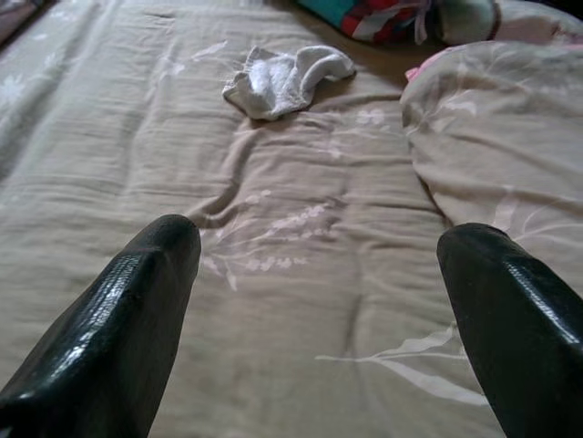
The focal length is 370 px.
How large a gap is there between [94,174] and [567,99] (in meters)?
0.480

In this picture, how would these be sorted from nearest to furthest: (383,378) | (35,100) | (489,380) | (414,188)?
(489,380) → (383,378) → (414,188) → (35,100)

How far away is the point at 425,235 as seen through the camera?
356 mm

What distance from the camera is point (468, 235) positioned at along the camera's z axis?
8.7 centimetres

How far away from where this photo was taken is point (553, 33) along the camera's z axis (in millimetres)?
512

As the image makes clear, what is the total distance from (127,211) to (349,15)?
39.7 cm

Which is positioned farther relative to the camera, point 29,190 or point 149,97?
point 149,97

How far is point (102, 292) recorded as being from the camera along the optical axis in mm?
63

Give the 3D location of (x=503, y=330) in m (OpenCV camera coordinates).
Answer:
(0.042, 0.022, 0.073)

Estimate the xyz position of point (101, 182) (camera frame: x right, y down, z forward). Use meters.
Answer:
(-0.208, -0.040, 0.388)

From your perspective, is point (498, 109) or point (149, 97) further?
point (149, 97)

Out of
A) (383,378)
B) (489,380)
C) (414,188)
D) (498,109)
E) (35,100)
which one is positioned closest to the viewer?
(489,380)

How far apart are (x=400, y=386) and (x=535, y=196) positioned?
174mm

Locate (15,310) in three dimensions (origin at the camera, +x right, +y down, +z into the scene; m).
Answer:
(-0.233, 0.075, 0.300)

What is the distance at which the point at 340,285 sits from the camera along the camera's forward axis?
32.6 centimetres

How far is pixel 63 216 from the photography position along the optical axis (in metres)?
0.360

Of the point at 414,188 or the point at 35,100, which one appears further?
the point at 35,100

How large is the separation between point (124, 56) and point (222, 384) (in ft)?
1.572

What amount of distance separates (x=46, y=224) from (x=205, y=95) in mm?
244

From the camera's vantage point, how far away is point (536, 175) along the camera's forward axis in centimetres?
28.2

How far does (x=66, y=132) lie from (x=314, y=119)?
0.298 m

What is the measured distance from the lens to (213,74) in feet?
1.657

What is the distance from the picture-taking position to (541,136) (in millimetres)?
310
